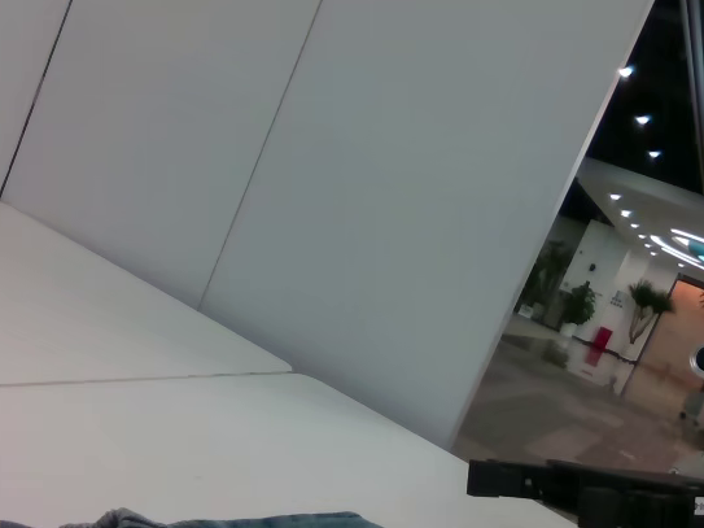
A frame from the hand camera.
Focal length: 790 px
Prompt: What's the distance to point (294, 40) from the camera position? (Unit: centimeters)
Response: About 97.3 centimeters.

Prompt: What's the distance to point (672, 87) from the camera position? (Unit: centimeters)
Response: About 467.8 centimeters.

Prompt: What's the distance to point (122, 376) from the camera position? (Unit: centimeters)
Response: About 64.3 centimeters.

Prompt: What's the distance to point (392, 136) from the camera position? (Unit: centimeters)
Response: About 91.4 centimeters.

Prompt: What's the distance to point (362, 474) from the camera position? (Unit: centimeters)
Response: About 65.0 centimeters.

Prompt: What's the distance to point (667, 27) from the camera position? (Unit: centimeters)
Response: About 404.6 centimeters.

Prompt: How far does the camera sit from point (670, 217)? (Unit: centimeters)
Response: About 460.5 centimeters.

